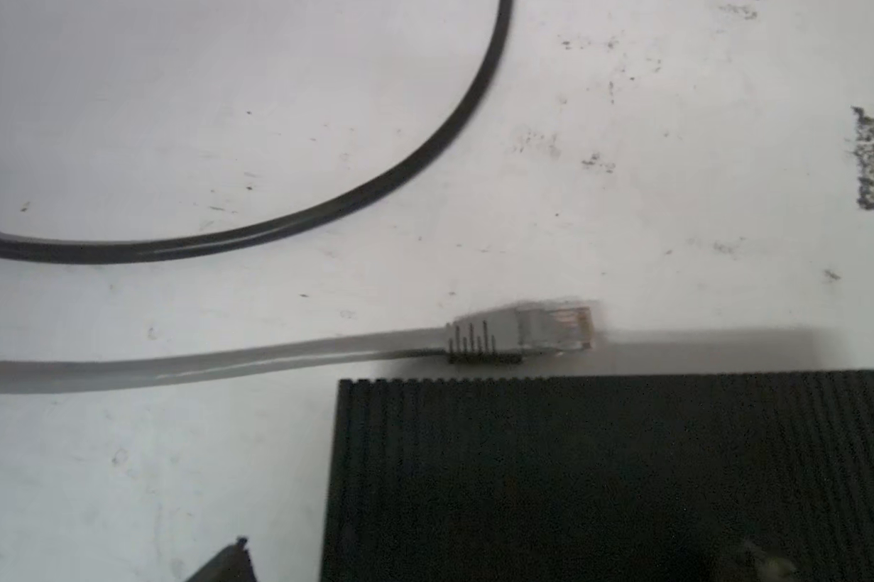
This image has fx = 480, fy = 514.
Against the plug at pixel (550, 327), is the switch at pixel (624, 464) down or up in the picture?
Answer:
Down
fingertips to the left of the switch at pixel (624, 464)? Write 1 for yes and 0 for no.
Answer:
1
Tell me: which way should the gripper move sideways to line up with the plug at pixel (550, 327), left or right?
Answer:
Right
